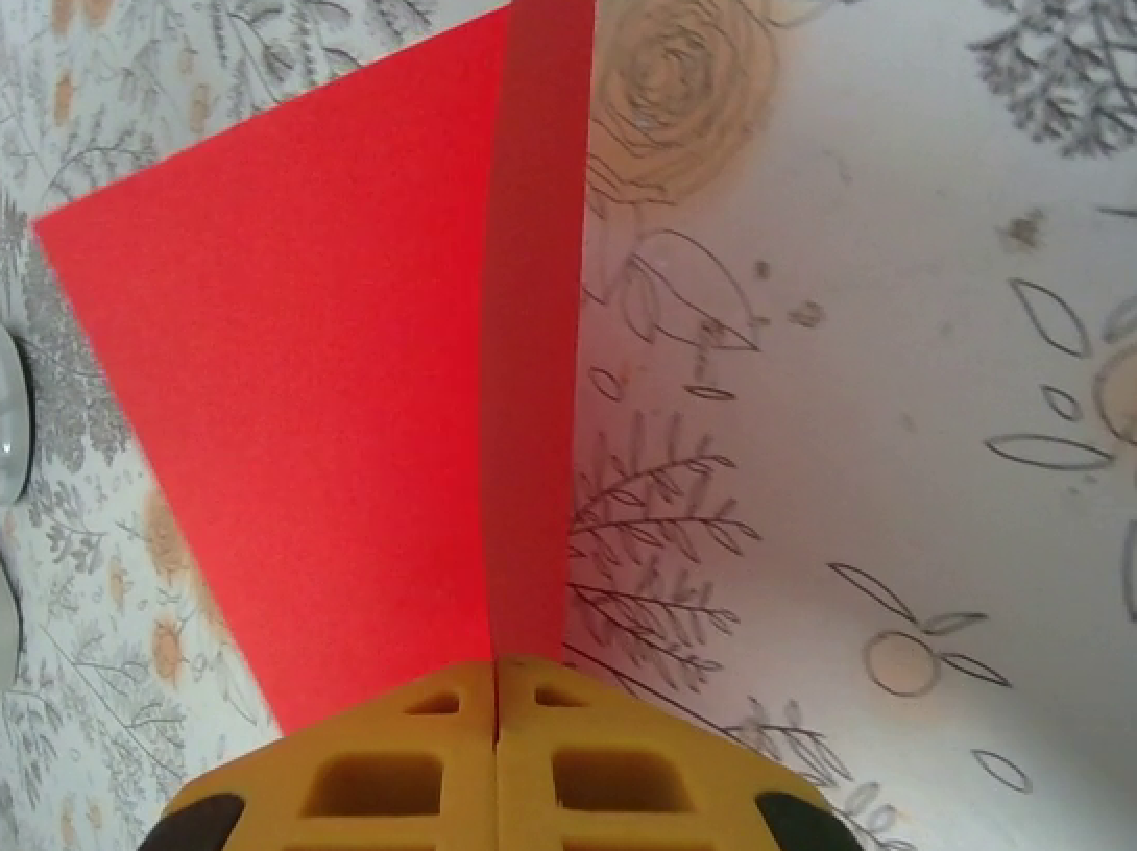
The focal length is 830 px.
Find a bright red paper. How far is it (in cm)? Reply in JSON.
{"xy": [326, 303], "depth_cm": 10.7}
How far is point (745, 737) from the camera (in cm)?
11.6
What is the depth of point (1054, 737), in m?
0.089
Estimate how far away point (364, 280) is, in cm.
10.5
